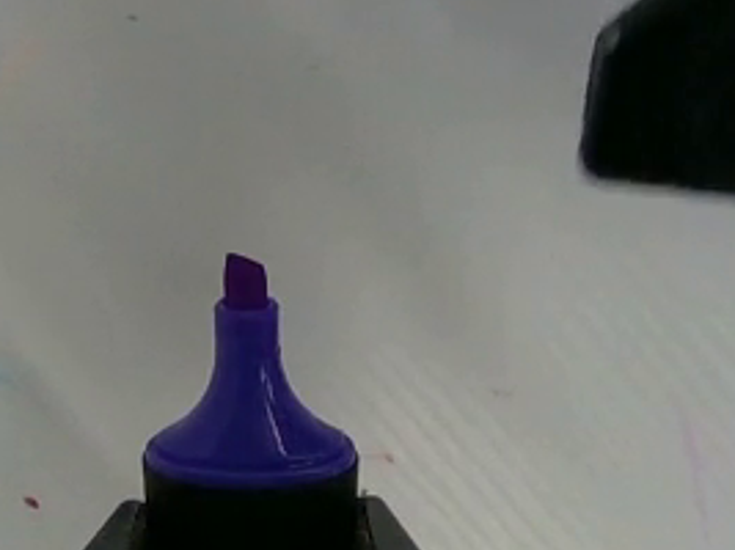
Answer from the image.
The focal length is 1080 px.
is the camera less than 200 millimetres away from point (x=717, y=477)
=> no
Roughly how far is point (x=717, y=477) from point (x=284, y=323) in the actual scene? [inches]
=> 5 inches
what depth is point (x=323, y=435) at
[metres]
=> 0.13 metres
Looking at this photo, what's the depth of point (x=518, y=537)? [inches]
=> 10 inches
